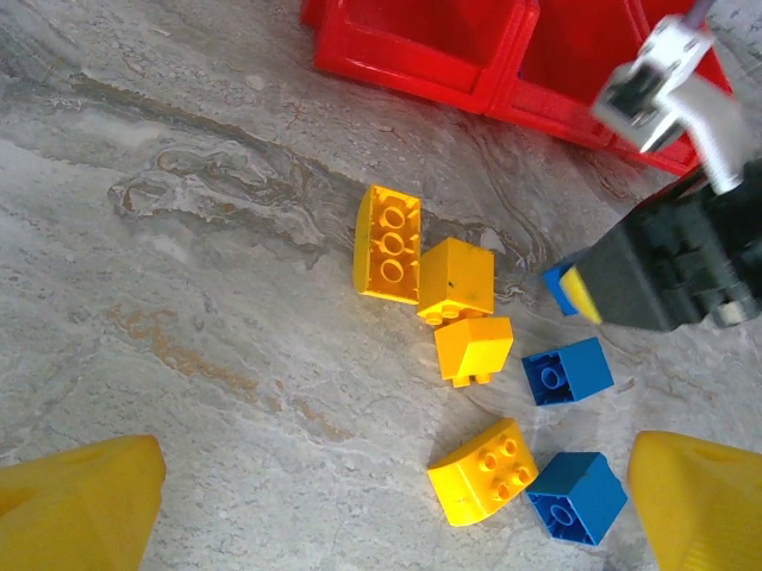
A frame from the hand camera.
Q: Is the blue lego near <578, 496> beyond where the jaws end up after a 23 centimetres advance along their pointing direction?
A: no
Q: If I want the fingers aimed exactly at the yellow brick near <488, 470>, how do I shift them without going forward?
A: 5.0 centimetres right, 11.6 centimetres down
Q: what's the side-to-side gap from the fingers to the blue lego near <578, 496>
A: 10.0 centimetres right
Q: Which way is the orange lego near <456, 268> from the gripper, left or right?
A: right
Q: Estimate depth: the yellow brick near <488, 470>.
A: approx. 23.7 centimetres
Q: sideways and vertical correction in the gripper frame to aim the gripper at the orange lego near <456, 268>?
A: 3.5 centimetres right, 3.0 centimetres down
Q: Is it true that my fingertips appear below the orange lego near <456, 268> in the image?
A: yes
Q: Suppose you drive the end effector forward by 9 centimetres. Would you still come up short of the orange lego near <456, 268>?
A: yes
